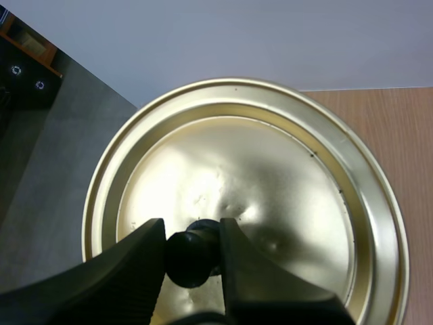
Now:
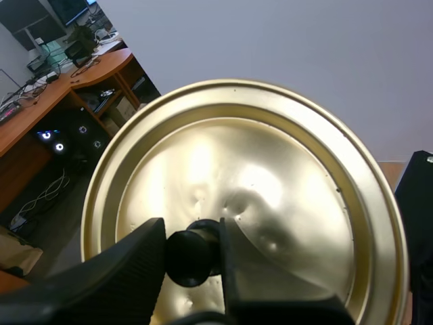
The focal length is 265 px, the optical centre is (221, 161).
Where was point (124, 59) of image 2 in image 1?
out of view
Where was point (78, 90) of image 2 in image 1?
out of view
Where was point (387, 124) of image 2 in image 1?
[373, 37]
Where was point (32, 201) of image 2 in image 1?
out of view
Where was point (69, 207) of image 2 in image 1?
[8, 149]
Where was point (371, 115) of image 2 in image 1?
[350, 24]
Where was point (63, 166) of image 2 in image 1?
out of view
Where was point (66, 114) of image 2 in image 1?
out of view
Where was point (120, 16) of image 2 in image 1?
out of view
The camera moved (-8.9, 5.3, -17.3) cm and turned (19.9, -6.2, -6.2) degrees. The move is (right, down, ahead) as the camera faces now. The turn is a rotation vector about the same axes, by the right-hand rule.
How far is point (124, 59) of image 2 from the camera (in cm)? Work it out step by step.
Same point in image 1: out of view, so can't triangulate
Depth by eye ~ 184.7 cm
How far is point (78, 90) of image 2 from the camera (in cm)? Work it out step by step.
Same point in image 1: out of view, so can't triangulate
Depth by eye ~ 203.8 cm
